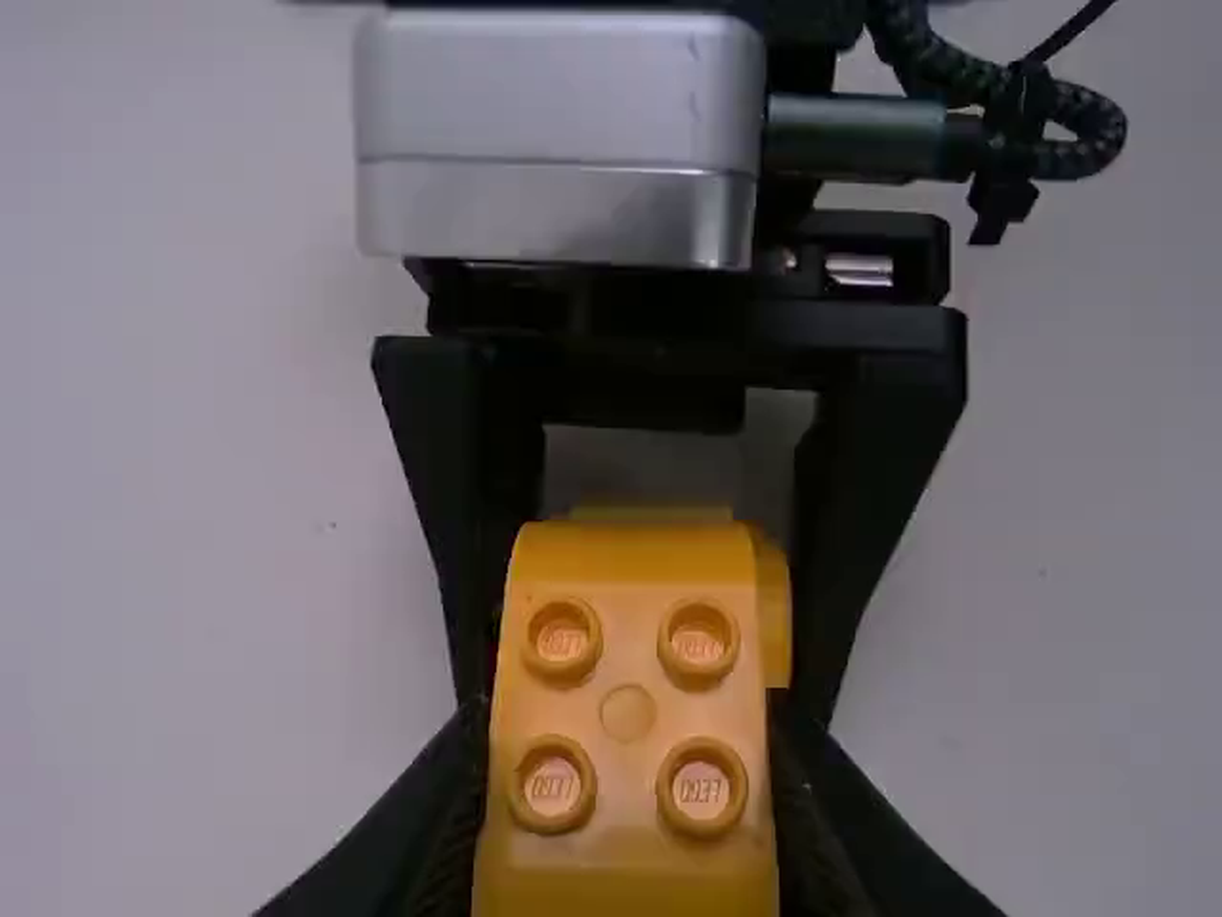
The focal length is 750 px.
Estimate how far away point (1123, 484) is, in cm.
19.3
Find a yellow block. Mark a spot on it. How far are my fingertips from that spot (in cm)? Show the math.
Where the fingertips would meet: at (631, 736), depth: about 9.5 cm
Yellow block: at (642, 629), depth: about 9.4 cm
Forward = object depth - fingertip depth = 9.4 - 9.5 = -0.1 cm
Right of the fingertips: about 0.1 cm
Down from the fingertips: about -1.4 cm
Distance = sqrt(forward^2 + right^2 + down^2) = sqrt((-0.1)^2 + 0.1^2 + (-1.4)^2) = 1.4 cm
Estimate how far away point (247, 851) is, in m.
0.15
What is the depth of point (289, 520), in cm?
19.5
